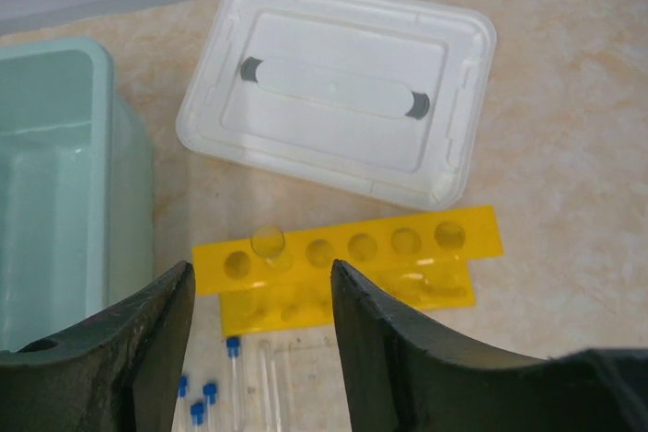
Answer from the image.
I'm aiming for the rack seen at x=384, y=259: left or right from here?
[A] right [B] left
A
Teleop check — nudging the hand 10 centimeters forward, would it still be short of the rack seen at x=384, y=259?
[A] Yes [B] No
B
